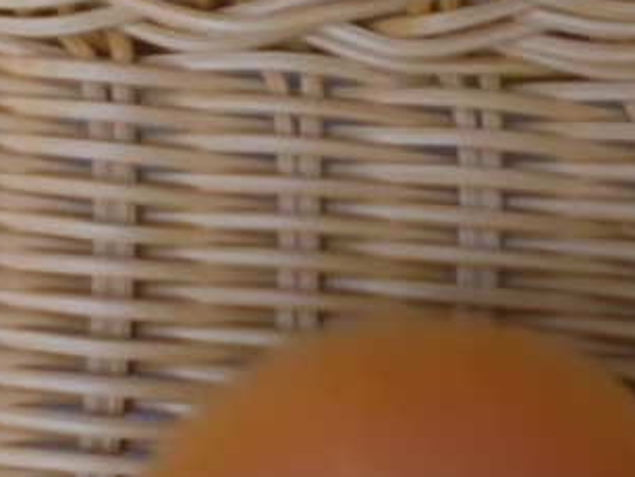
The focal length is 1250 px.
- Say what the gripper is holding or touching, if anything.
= No gripper is visible, so it's unclear.
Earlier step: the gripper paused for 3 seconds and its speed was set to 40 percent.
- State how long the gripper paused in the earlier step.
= 3 seconds
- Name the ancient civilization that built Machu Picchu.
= The Inca
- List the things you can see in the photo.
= A woven wicker surface and a blurry, rounded orange object are in view.
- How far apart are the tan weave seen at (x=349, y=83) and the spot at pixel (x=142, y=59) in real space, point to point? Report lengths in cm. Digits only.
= 2.7
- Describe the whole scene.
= A close-up view shows a light tan wicker weave with a braided edge along the top. A smooth, rounded orange object, out of focus, sits in front of it at the bottom of the photo.
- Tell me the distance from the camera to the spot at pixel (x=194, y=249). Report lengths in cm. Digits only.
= 16.5
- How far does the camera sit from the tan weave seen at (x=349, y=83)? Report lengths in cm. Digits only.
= 16.3
